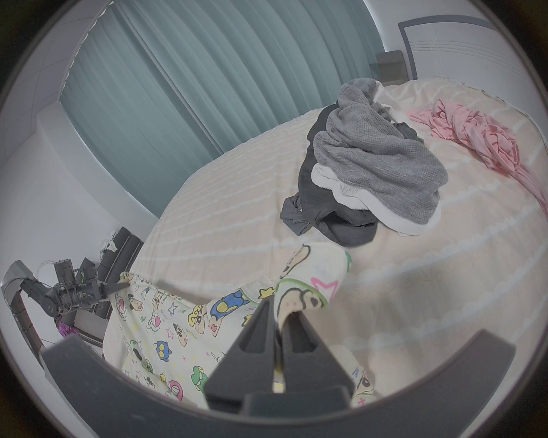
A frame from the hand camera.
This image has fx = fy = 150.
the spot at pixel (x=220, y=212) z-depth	44 cm
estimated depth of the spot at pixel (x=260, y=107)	103 cm
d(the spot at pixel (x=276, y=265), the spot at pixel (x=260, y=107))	127 cm
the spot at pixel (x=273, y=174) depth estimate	44 cm
